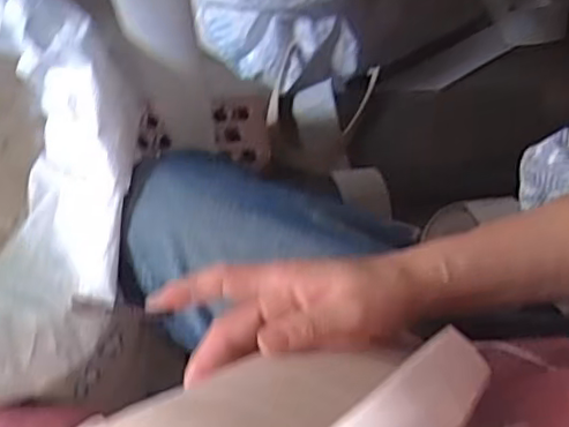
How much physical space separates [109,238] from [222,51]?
0.725 meters

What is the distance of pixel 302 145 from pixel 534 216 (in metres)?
0.609

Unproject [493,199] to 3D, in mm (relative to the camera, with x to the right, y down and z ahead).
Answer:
(273, -20, 1027)

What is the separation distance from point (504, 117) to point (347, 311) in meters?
0.876

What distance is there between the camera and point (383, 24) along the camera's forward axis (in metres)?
1.188

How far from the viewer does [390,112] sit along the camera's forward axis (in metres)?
1.119

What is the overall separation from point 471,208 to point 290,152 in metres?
0.246

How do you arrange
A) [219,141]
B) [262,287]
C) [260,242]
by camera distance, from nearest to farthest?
[262,287] < [260,242] < [219,141]

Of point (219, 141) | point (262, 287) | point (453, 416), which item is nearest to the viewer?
point (453, 416)

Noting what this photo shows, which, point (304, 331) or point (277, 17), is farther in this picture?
point (277, 17)

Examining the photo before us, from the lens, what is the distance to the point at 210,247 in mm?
512

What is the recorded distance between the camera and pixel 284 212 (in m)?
0.526

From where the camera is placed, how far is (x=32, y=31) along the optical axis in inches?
20.26

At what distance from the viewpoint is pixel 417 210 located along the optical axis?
989mm

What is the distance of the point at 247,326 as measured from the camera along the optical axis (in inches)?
15.94

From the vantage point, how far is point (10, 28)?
1.706 ft

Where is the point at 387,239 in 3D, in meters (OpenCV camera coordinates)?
(0.072, 0.018, 0.546)

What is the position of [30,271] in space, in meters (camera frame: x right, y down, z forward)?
(-0.187, 0.043, 0.536)

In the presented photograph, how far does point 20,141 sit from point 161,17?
22.8 cm

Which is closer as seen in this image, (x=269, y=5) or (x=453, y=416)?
(x=453, y=416)

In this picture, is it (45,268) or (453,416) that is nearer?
(453,416)

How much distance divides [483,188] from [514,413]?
2.077 feet

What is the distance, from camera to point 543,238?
0.430 meters
